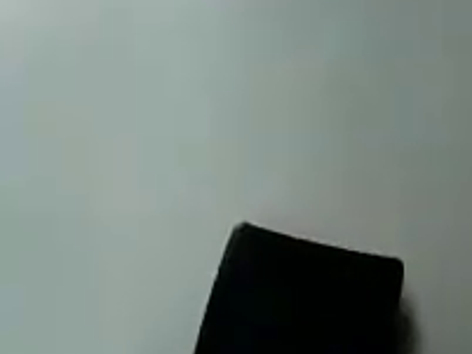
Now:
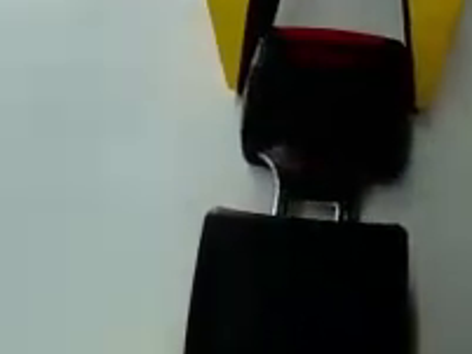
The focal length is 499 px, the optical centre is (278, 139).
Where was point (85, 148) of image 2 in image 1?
[72, 174]
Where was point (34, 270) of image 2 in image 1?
[39, 289]
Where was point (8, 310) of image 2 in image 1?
[20, 327]
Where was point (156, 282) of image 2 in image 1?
[147, 286]
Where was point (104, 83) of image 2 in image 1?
[82, 112]
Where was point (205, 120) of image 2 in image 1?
[176, 136]
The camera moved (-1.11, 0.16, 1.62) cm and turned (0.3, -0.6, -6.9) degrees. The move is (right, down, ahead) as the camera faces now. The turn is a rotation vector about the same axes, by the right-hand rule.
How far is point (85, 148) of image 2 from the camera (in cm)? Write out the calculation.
In image 1: (72, 174)
Lens distortion: too large to triangulate
Estimated depth ≈ 16.5 cm
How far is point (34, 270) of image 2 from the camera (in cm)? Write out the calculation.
In image 1: (39, 289)
Lens distortion: too large to triangulate
Estimated depth ≈ 14.1 cm
